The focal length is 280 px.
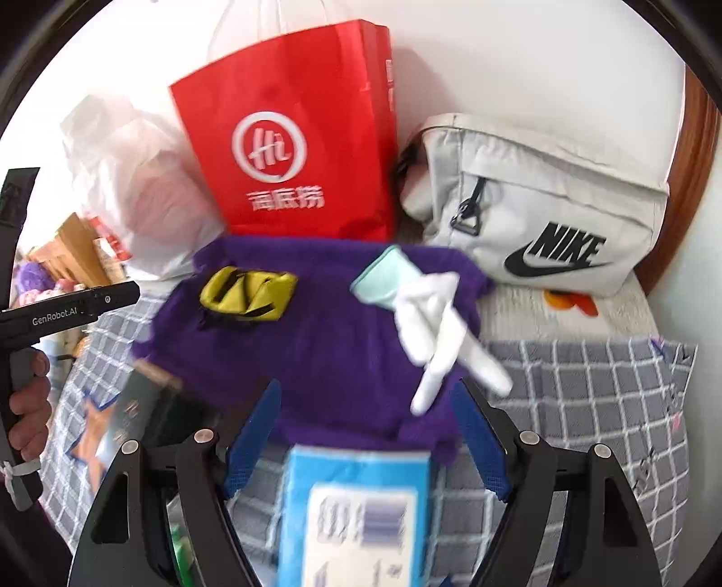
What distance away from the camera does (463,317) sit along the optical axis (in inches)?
9.39

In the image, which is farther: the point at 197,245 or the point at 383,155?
the point at 197,245

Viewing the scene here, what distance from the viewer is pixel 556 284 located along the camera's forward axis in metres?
0.267

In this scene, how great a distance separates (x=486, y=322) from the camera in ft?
0.893

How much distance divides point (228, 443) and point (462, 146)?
0.927ft

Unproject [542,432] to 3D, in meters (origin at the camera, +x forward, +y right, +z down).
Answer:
(0.190, 0.153, 0.109)

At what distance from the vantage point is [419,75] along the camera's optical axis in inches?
9.78

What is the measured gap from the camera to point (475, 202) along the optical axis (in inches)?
9.88

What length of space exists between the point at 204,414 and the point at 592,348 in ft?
1.367

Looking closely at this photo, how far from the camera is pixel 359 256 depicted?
0.311m

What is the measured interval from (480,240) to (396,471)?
0.229m

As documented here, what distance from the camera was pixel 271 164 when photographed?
0.257 metres

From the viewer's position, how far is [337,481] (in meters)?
0.144

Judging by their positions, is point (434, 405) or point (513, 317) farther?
point (513, 317)

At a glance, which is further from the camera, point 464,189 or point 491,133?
point 464,189

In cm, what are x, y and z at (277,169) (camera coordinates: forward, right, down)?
(26.1, -9.6, -14.8)

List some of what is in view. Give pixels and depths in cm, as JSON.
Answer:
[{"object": "grey Nike bag", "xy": [542, 217], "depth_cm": 22.4}, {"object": "blue box", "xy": [357, 510], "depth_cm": 13.2}, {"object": "red paper bag", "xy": [293, 136], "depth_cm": 22.8}, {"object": "mint cuff", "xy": [386, 278], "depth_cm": 28.0}, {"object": "purple towel", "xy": [316, 352], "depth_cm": 26.4}]

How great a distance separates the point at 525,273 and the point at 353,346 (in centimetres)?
20.1
